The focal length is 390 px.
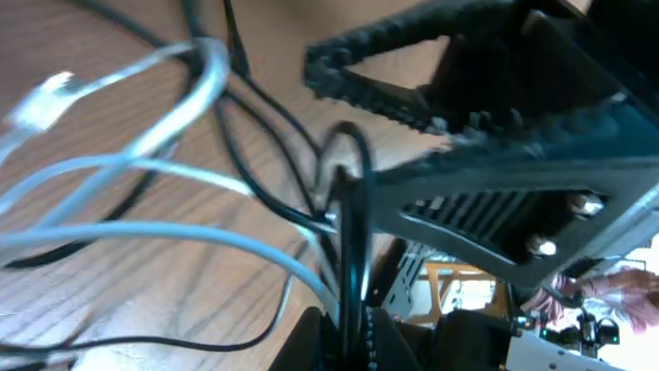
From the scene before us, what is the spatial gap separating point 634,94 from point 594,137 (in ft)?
0.09

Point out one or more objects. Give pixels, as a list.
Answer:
- white cable (144,157)
- black cable (347,218)

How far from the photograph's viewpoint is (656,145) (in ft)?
0.28

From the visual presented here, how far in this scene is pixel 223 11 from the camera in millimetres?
298

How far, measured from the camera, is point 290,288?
0.36m

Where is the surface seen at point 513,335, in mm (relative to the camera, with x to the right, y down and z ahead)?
(171, 140, 347)

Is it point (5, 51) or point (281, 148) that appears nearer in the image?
point (5, 51)

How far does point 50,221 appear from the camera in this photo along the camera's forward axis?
204 millimetres

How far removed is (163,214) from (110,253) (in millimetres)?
40

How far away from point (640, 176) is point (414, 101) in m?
0.10

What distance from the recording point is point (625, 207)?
9.3 centimetres

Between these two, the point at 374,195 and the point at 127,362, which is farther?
the point at 127,362

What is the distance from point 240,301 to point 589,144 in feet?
0.92

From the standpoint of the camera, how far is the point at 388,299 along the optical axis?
47.3 centimetres

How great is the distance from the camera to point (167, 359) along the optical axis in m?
0.26

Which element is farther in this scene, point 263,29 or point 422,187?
point 263,29

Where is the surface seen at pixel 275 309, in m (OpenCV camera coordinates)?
(-0.048, 0.110, 0.343)

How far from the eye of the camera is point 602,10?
0.394ft
